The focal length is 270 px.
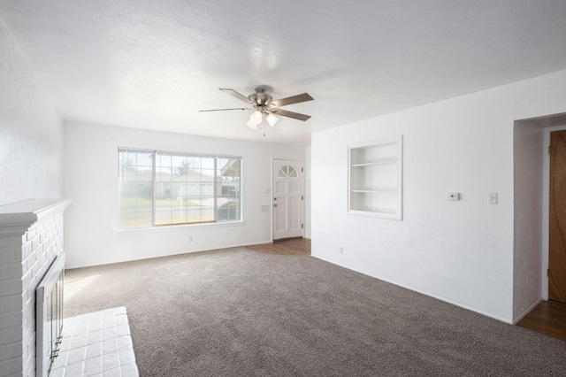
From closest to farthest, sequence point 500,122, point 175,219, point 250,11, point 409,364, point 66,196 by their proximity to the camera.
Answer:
point 250,11, point 409,364, point 500,122, point 66,196, point 175,219

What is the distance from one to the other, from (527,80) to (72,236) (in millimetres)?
6382

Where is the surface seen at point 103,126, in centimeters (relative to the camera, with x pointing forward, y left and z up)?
(464, 311, 106)

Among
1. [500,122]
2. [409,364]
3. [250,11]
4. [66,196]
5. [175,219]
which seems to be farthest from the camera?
[175,219]

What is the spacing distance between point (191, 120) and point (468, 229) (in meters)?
4.05

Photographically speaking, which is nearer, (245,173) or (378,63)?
(378,63)

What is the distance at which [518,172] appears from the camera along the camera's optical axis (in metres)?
2.80

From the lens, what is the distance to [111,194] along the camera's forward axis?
470 cm

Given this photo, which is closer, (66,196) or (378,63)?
(378,63)

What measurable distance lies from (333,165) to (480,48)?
289 centimetres

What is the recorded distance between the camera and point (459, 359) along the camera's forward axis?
7.04 feet

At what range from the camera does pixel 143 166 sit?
5031 mm

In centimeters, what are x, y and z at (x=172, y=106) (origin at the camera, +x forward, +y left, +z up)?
(350, 144, 107)

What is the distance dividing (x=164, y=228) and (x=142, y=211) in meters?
0.51

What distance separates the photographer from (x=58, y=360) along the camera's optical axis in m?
2.15

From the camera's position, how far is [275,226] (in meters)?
6.61

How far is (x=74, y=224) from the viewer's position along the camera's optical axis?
4410 millimetres

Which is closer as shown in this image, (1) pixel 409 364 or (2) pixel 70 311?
(1) pixel 409 364

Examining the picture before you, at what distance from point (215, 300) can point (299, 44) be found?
9.51 ft

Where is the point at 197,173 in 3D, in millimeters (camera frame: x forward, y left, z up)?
(5625, 1788, 324)

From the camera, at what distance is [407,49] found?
2.06 metres

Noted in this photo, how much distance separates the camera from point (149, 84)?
2.77 meters

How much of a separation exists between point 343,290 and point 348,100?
7.99 feet
